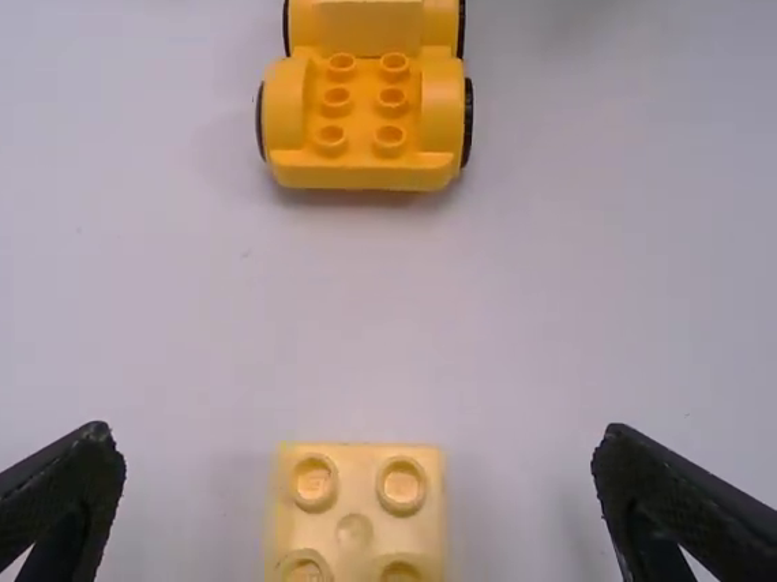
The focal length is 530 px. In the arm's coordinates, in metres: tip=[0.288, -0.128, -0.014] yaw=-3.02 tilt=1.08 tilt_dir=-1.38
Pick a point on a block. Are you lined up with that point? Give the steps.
Block: at (361, 528)
Going straight down, the gripper lands at: (360, 464)
Gap right in the picture ~ 0.000 m
Gap up in the picture ~ -0.011 m
Picture right, in the arm's axes = (cos(yaw), sin(yaw)) = (cos(-3.02), sin(-3.02)) = (-0.993, -0.121)
Picture up, in the arm's axes = (-sin(yaw), cos(yaw)) = (0.121, -0.993)
Move = gap right * picture right + gap up * picture up = 0.000 * (-0.993, -0.121) + (-0.011) * (0.121, -0.993) = (-0.001, 0.011) m
New position = tip + move = (0.288, -0.128) + (-0.001, 0.011) = (0.287, -0.117) m
Distance to move = sqrt((-0.001)**2 + 0.011**2) = 0.011 m
Lined up (within 0.02 m)? 0.011 < 0.02, so yes
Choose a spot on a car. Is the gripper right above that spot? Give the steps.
Car: at (367, 160)
Going straight down, the gripper lands at: (360, 464)
Gap right in the picture ~ 0.003 m
Gap up in the picture ~ 0.079 m
Picture right, in the arm's axes = (cos(yaw), sin(yaw)) = (cos(-3.02), sin(-3.02)) = (-0.993, -0.121)
Picture up, in the arm's axes = (-sin(yaw), cos(yaw)) = (0.121, -0.993)
Move = gap right * picture right + gap up * picture up = 0.003 * (-0.993, -0.121) + 0.079 * (0.121, -0.993) = (0.007, -0.079) m
New position = tip + move = (0.288, -0.128) + (0.007, -0.079) = (0.295, -0.207) m
Distance to move = sqrt(0.007**2 + (-0.079)**2) = 0.079 m
Lined up (within 0.02 m)? 0.079 >= 0.02, so no
